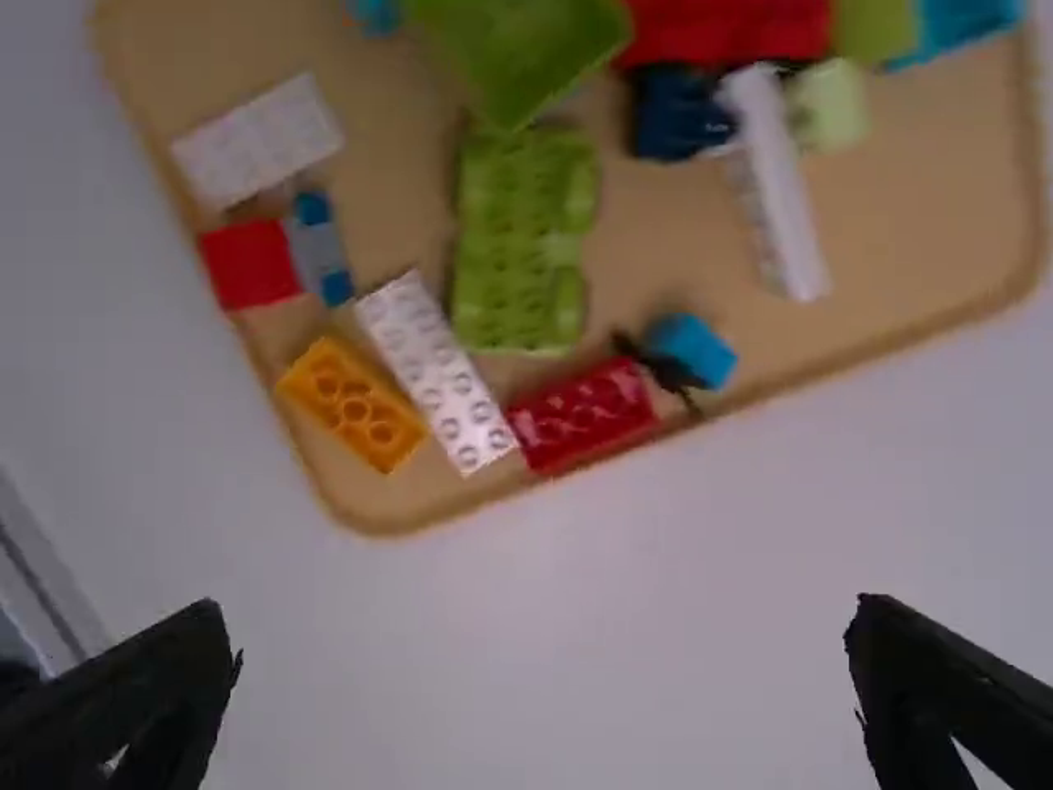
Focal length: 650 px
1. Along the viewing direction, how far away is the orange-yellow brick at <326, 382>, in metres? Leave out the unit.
0.284
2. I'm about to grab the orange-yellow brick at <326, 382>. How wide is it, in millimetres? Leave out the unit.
34
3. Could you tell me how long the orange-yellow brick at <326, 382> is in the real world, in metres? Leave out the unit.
0.064
